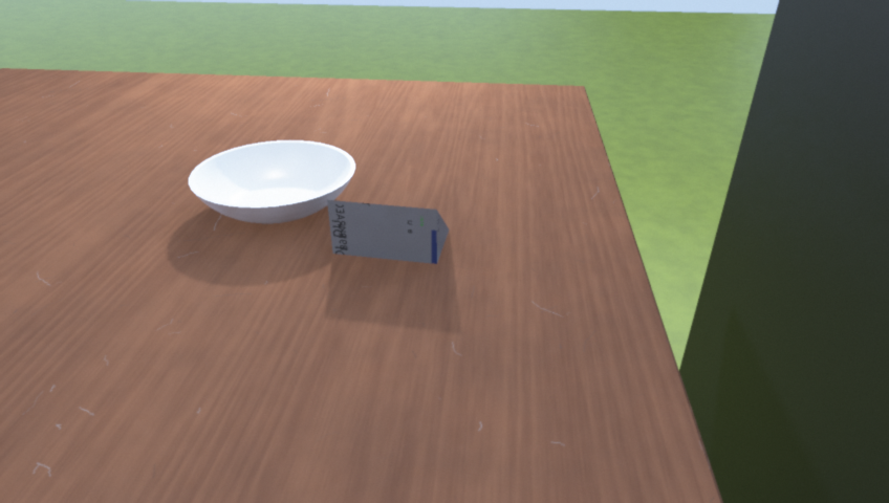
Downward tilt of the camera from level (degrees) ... 31
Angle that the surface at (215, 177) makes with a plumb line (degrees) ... 38
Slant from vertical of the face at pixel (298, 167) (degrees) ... 47
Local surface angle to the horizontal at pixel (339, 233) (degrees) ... 90
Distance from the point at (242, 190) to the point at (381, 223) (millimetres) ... 165
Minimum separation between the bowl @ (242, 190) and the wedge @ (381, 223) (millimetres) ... 17
